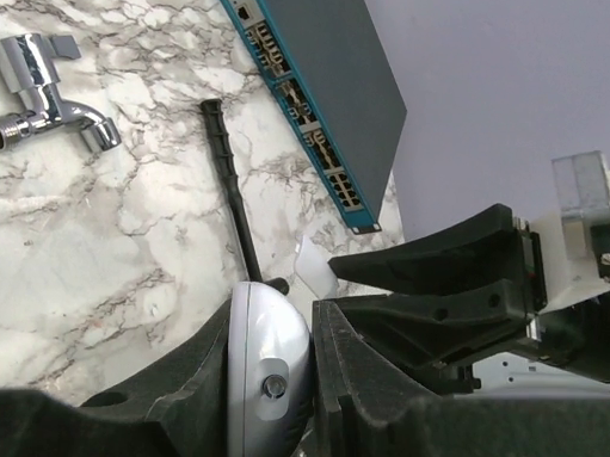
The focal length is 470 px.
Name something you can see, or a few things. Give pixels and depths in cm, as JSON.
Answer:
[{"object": "remote control", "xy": [267, 400], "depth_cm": 9.9}]

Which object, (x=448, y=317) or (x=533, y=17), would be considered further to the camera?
(x=533, y=17)

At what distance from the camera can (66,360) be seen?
0.290 m

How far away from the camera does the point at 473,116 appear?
0.809m

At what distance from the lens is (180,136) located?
0.409 meters

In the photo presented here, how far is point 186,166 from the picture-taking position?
16.16 inches

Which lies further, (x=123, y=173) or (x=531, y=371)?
(x=531, y=371)

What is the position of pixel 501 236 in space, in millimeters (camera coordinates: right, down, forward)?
(114, 5, 271)

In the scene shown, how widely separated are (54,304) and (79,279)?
0.024 meters

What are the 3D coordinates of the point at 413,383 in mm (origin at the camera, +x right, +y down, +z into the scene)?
(19, 28, 82)

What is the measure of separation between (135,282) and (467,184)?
25.27 inches

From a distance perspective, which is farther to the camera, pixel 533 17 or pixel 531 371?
pixel 533 17

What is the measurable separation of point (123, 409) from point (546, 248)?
0.828 feet

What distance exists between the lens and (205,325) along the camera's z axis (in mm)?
117

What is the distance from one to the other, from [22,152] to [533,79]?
2.426 ft

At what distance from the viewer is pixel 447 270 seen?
11.91 inches

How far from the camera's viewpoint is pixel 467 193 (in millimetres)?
826

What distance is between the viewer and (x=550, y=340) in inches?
11.10
